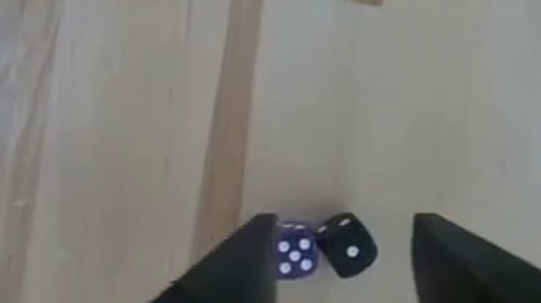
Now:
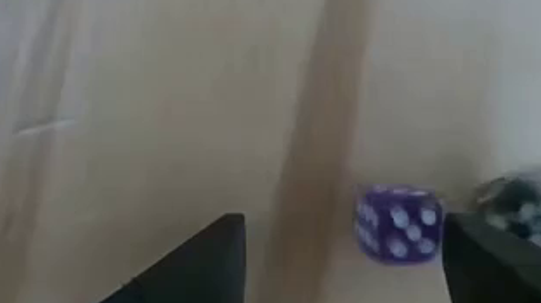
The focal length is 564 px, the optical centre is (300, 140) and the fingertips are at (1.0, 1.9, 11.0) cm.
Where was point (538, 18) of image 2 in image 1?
[380, 97]
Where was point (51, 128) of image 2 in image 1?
[33, 200]
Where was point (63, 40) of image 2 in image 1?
[37, 141]
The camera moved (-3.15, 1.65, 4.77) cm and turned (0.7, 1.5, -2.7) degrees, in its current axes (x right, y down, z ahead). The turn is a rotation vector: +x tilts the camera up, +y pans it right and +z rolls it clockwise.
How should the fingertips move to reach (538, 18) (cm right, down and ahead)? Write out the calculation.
Match in image 1: (380, 97)
Lens distortion: small
Without the rotation = (380, 97) rotated by (-0.7, -1.5, 2.7) degrees = (367, 108)
Parallax in x = 367 - 538 = -171 px
Pixels from centre = 367 - 300 = 67 px
Depth = (focal length × move right - pixels from centre × move ahead) / parallax = (564 × (-3.15) - 67 × 4.77) / (-171) = (-1776.6 - 319.59) / (-171) = -2096.19 / (-171) = 12.3 cm
Right of the camera = (x - centre x) × depth / focal length = (538 - 300) × 12.3 / 564 = 5.2 cm
Down from the camera = (y - centre y) × depth / focal length = (18 - 140) × 12.3 / 564 = -2.7 cm
Offset = (right, down, depth) - fingertips = (5.2, -2.7, 12.3) - (1.0, 1.9, 11.0) = (4.2, -4.6, 1.3) cm
Between the fingers? no
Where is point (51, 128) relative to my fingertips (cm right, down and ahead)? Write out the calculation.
Match in image 1: (33, 200)
Lens distortion: small
Without the rotation = (33, 200) rotated by (-0.7, -1.5, 2.7) degrees = (12, 195)
Parallax in y = 195 - 128 = 67 px
Pixels from centre = 195 - 140 = 55 px
Depth = (focal length × move down - pixels from centre × move ahead) / parallax = (564 × 1.65 - 55 × 4.77) / 67 = (930.6 - 262.35) / 67 = 668.25 / 67 = 10.0 cm
Right of the camera = (x - centre x) × depth / focal length = (51 - 300) × 10.0 / 564 = -4.4 cm
Down from the camera = (y - centre y) × depth / focal length = (128 - 140) × 10.0 / 564 = -0.2 cm
Offset = (right, down, depth) - fingertips = (-4.4, -0.2, 10.0) - (1.0, 1.9, 11.0) = (-5.4, -2.1, -1.0) cm
Between the fingers? no
